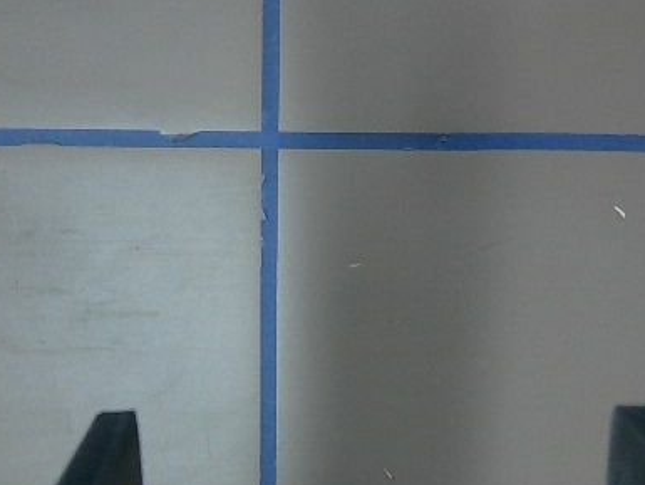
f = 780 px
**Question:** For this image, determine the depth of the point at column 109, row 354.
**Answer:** approximately 47.1 cm

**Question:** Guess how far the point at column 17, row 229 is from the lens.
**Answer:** approximately 45.6 cm

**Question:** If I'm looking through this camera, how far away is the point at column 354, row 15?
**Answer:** approximately 43.4 cm

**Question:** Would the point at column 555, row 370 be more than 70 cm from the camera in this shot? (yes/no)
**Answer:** no

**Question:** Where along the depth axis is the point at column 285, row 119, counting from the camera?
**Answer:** approximately 44.5 cm

